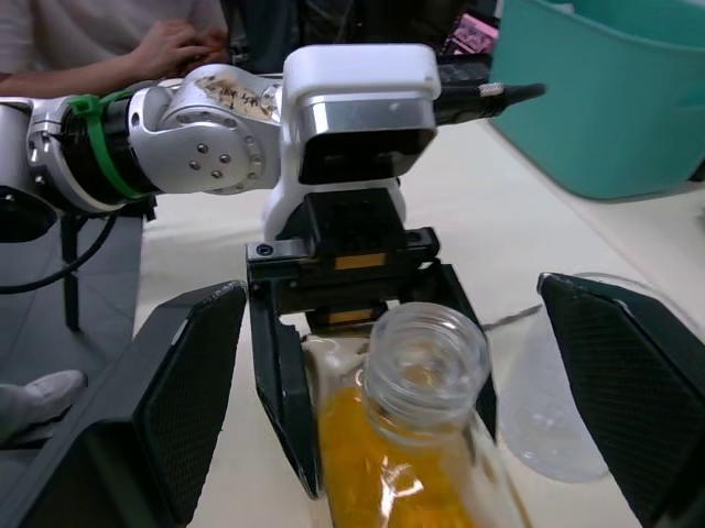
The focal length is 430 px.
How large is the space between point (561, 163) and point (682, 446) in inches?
16.70

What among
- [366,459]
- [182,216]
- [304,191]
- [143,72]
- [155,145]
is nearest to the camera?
[366,459]

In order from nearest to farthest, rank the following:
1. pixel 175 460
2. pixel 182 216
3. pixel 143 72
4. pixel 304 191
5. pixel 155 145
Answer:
pixel 175 460
pixel 304 191
pixel 155 145
pixel 182 216
pixel 143 72

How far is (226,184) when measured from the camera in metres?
0.23

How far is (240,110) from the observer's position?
213mm

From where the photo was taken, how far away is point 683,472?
0.06 metres

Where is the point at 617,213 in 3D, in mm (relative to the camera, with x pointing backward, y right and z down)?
(-416, 257, -44)

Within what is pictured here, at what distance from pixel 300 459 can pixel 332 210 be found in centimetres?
8.0

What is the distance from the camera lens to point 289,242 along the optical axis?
0.510 ft

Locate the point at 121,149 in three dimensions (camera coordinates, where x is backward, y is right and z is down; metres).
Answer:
(-0.221, -0.118, -0.057)

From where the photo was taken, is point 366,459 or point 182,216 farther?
point 182,216

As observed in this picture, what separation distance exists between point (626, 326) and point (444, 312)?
0.04m

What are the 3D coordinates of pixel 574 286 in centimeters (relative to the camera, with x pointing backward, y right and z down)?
(-8.8, 4.5, 0.5)

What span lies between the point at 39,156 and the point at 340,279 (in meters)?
0.18

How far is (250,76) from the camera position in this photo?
0.750 feet

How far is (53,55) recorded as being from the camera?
806 millimetres

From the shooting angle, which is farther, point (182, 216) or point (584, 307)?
point (182, 216)

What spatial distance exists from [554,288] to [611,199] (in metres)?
0.41

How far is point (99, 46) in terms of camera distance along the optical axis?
2.713 feet

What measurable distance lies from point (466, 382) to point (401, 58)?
85 mm

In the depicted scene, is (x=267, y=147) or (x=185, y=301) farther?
(x=267, y=147)

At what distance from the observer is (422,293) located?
0.562ft

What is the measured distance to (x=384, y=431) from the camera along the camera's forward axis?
10.6 centimetres
